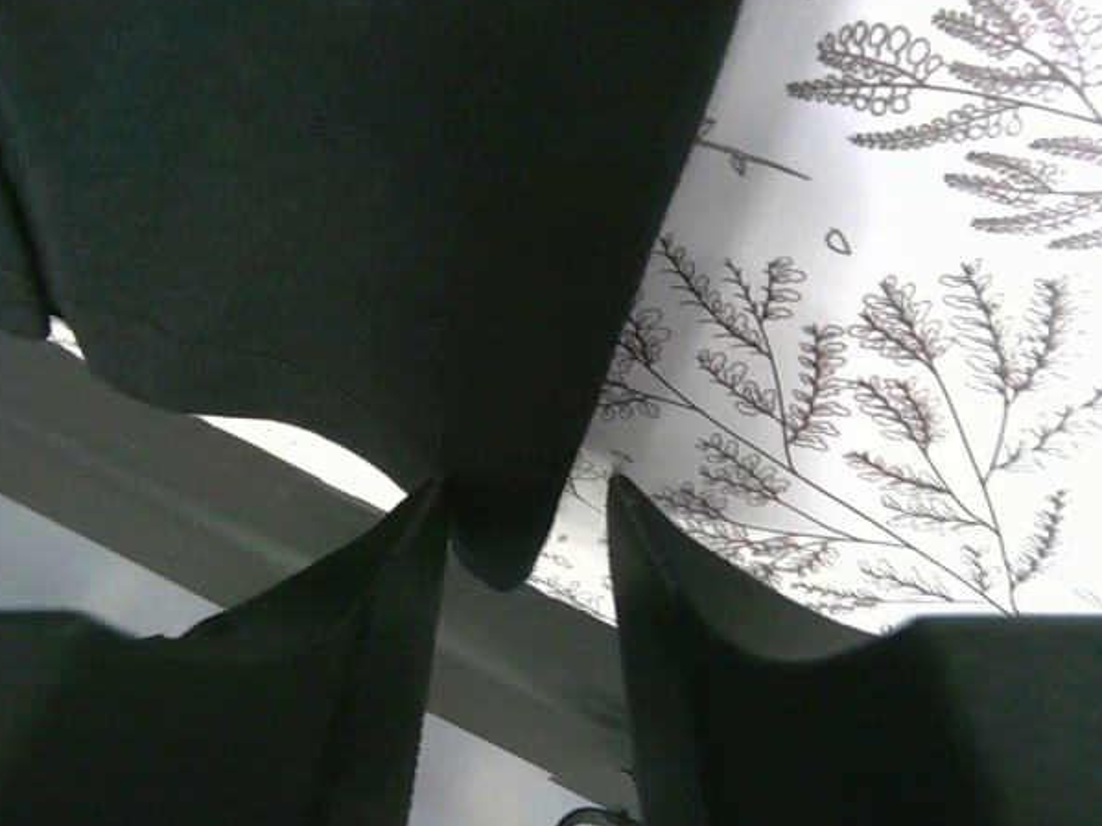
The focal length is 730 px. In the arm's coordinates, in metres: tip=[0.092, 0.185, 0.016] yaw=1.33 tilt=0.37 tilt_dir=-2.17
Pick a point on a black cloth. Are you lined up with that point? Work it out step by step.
Black cloth: pixel (334, 190)
Where the gripper would land: (526, 490)
Error right in the picture ≈ -0.031 m
Error up in the picture ≈ 0.061 m
Picture right, in the arm's axes = (cos(yaw), sin(yaw)) = (cos(1.33), sin(1.33)) = (0.238, 0.971)
Picture up, in the arm's axes = (-sin(yaw), cos(yaw)) = (-0.971, 0.238)
Move = error right * picture right + error up * picture up = -0.031 * (0.238, 0.971) + 0.061 * (-0.971, 0.238) = (-0.067, -0.016) m
Target = tip + move = (0.092, 0.185) + (-0.067, -0.016) = (0.025, 0.169) m
Distance to move = sqrt((-0.067)^2 + (-0.016)^2) = 0.069 m
Lined up (within 0.02 m)? 0.069 >= 0.02, so no
